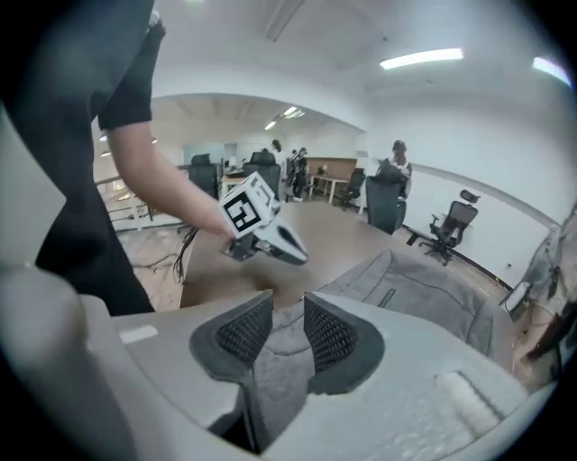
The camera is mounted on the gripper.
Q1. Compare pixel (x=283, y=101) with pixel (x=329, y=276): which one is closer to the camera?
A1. pixel (x=329, y=276)

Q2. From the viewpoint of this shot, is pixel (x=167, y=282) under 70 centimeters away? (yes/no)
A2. No.

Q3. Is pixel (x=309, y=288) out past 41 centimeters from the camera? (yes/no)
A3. No.

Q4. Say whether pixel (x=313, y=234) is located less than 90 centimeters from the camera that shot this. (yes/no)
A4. Yes.

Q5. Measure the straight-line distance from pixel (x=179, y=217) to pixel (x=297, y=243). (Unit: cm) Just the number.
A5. 26.2

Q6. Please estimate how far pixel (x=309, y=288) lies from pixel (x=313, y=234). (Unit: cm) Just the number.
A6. 26.6

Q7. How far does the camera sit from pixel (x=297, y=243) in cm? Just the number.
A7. 29.6

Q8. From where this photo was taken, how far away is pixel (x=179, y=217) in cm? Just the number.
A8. 24.6

